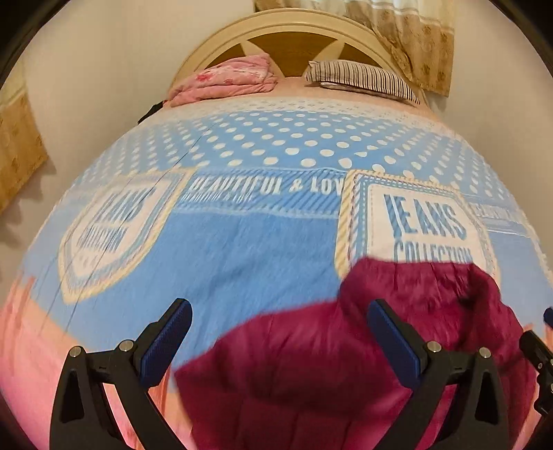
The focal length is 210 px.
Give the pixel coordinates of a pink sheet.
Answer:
(35, 363)

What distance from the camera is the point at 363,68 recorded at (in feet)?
2.609

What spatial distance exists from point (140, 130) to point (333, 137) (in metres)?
0.775

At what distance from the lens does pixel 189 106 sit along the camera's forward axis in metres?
0.779

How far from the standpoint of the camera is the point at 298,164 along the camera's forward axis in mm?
388

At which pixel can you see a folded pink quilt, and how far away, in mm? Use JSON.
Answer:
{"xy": [225, 81], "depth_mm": 808}

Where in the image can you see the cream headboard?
[294,31]

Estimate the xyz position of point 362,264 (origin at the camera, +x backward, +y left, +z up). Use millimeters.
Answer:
(-205, -86, -28)

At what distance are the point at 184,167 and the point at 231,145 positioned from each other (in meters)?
0.125

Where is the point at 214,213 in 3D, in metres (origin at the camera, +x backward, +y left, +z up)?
(-0.306, 0.097, 0.036)

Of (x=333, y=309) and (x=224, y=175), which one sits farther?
(x=224, y=175)

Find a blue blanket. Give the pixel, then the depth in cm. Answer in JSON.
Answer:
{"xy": [241, 242], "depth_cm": 27.0}

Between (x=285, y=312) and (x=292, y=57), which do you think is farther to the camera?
(x=292, y=57)

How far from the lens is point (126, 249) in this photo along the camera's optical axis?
10.65 inches

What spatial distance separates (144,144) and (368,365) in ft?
2.567

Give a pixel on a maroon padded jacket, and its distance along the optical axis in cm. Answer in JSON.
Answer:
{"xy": [363, 346], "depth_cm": 15.9}

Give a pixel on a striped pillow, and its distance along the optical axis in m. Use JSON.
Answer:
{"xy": [359, 78], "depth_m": 0.811}

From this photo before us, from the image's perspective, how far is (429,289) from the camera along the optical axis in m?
0.196

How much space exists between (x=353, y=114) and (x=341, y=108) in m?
0.067

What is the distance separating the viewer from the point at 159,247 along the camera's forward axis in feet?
0.883

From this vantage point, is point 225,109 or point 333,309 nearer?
point 333,309

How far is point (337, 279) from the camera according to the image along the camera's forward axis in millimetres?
235

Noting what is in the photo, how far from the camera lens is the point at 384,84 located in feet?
2.607
